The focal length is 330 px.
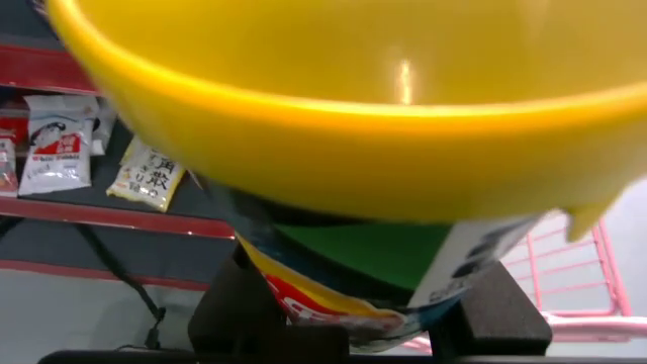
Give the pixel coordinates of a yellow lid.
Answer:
(353, 121)

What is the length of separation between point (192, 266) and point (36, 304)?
0.50 metres

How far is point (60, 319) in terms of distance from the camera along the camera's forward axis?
3.332ft

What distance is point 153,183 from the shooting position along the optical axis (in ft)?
2.23

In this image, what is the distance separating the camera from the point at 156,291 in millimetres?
1084

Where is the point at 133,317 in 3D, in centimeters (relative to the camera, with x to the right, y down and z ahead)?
(-57.7, 42.3, 102.8)

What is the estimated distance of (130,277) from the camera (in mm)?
1015

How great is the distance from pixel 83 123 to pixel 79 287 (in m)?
0.64

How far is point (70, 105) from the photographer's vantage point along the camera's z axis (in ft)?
2.35

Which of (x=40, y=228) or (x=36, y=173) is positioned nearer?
(x=36, y=173)

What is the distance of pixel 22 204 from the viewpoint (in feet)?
2.25

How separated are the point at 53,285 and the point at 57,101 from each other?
0.68 metres

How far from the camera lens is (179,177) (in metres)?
0.69

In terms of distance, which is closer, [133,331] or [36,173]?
[36,173]

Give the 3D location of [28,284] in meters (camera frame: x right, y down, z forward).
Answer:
(-0.927, 0.327, 1.059)

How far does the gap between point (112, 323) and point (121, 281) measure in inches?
4.87

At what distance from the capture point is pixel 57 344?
3.251ft

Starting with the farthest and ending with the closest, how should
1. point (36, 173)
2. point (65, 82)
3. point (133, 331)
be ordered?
point (133, 331) → point (36, 173) → point (65, 82)
